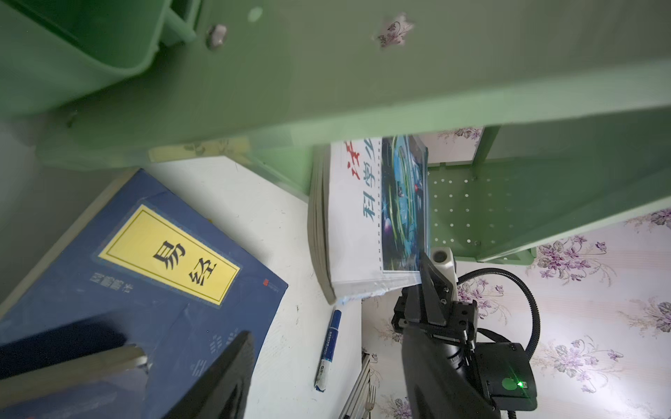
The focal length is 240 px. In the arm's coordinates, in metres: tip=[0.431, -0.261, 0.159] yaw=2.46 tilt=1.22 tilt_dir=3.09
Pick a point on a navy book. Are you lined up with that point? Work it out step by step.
Navy book: pixel (143, 269)
Where the gripper would land if lowered straight down: (149, 308)
Gap right in the image ≈ -0.007 m
Gap up in the image ≈ 0.023 m
Image right, in the arm's axes = (cos(yaw), sin(yaw)) = (cos(2.46), sin(2.46)) = (-0.777, 0.630)
Image up, in the arm's axes = (-sin(yaw), cos(yaw)) = (-0.630, -0.777)
Move = gap right × image right + gap up × image up = -0.007 × (-0.777, 0.630) + 0.023 × (-0.630, -0.777) = (-0.009, -0.022) m
Target = tip + move = (0.431, -0.261) + (-0.009, -0.022) = (0.422, -0.283) m
Distance to move = √((-0.009)² + (-0.022)²) = 0.024 m
Lined up (within 0.02 m)? 0.024 ≥ 0.02, so no
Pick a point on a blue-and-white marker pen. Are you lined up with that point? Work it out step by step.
Blue-and-white marker pen: pixel (332, 335)
Where the gripper would land if lowered straight down: (149, 308)
Gap right in the image ≈ 0.342 m
Gap up in the image ≈ -0.133 m
Image right, in the arm's axes = (cos(yaw), sin(yaw)) = (cos(2.46), sin(2.46)) = (-0.777, 0.630)
Image up, in the arm's axes = (-sin(yaw), cos(yaw)) = (-0.630, -0.777)
Move = gap right × image right + gap up × image up = 0.342 × (-0.777, 0.630) + (-0.133) × (-0.630, -0.777) = (-0.182, 0.319) m
Target = tip + move = (0.431, -0.261) + (-0.182, 0.319) = (0.249, 0.058) m
Distance to move = √((-0.182)² + 0.319²) = 0.367 m
Lined up (within 0.02 m)? 0.367 ≥ 0.02, so no
